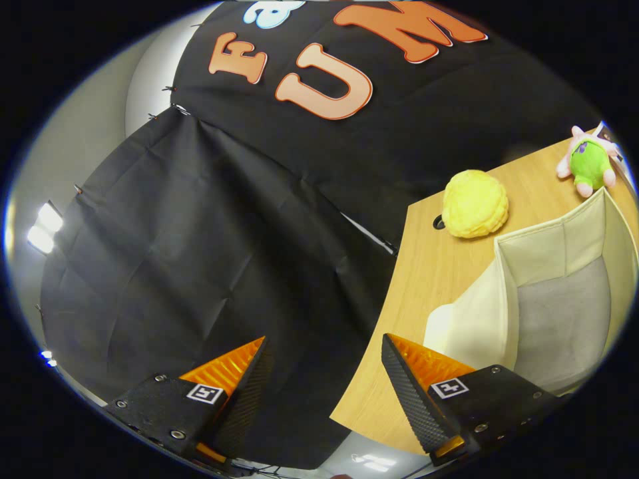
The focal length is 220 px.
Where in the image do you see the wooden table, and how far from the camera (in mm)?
(425, 279), 496 mm

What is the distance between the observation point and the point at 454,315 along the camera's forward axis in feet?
1.11

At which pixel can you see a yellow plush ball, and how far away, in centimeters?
(474,204), 35.2 centimeters

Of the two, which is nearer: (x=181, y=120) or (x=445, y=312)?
(x=445, y=312)

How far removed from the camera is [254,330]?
2.444 feet

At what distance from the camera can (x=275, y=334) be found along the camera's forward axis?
2.523ft

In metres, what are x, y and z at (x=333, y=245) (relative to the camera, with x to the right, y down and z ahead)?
(0.058, 0.027, 0.924)

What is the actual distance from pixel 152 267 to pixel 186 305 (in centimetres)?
21.4

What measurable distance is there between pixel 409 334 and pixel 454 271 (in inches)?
7.58

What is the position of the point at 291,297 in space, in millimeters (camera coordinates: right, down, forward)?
(-111, 261, 833)

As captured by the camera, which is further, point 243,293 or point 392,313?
point 243,293

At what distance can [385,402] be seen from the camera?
30.3cm

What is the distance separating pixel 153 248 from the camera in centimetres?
66.8

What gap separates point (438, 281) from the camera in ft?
1.49

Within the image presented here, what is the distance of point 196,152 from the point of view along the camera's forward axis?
2.586 ft

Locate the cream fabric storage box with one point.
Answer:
(560, 292)

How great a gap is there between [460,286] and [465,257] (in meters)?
0.09

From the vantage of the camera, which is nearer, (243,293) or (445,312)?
(445,312)

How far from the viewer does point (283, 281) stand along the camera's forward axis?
0.83 meters

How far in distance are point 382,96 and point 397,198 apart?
0.47 m
